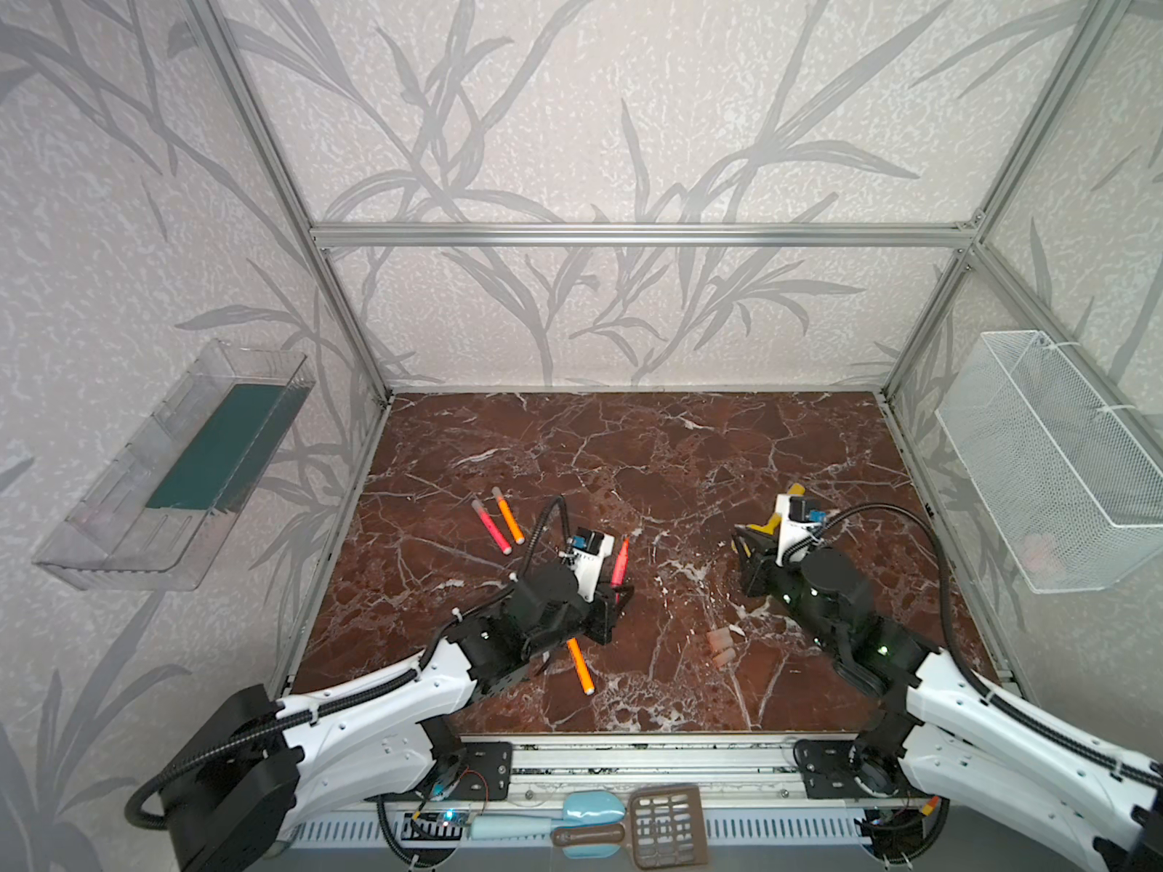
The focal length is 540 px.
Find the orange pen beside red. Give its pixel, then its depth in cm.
(498, 493), 105.3 cm
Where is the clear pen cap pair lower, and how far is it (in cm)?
(719, 639), 87.1 cm
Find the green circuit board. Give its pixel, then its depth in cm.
(449, 822), 71.4 cm
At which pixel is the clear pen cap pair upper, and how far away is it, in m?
(717, 641), 0.870 m
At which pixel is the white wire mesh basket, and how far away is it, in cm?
(1080, 509), 63.5 cm
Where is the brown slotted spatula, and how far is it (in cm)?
(664, 828), 71.5 cm
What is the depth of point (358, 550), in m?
0.980
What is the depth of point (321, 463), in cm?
104.5
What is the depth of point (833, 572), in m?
0.584
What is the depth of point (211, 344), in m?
0.768
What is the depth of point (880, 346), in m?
1.199
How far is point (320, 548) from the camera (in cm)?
103.5
